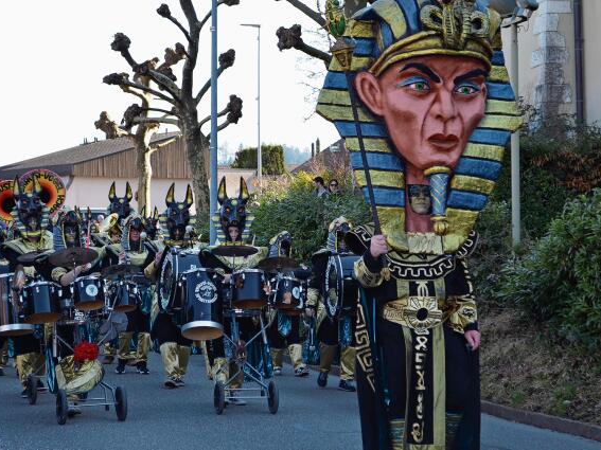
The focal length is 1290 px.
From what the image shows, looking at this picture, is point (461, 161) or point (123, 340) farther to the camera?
point (123, 340)

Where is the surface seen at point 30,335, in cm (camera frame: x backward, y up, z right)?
(-1372, -117, -287)

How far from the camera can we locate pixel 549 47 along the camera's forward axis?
2200 cm

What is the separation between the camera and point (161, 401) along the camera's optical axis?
13.9m

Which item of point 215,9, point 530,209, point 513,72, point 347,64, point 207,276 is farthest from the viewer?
point 215,9

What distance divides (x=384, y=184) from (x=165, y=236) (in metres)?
8.40

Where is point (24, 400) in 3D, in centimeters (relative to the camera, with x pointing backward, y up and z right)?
(-1403, -191, -299)

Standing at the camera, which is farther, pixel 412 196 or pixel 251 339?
pixel 251 339

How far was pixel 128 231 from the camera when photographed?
54.8 feet

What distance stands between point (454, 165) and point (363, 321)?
1.04 metres

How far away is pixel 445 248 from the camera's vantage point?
23.8 feet

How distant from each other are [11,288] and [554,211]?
9.93 meters

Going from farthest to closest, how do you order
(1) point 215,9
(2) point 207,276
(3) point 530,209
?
1. (1) point 215,9
2. (3) point 530,209
3. (2) point 207,276

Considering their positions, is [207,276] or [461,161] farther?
[207,276]

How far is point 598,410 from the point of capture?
11199 millimetres

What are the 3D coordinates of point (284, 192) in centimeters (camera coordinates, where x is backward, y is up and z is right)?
(-2734, 69, -34)

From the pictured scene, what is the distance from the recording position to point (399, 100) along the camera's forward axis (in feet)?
24.4

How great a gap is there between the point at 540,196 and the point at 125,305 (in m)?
7.41

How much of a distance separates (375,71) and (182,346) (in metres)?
8.34

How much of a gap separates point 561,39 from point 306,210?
526 centimetres

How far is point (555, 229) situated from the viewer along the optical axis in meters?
13.5

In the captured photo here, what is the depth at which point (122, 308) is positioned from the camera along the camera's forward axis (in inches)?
602

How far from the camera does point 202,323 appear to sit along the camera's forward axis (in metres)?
12.5
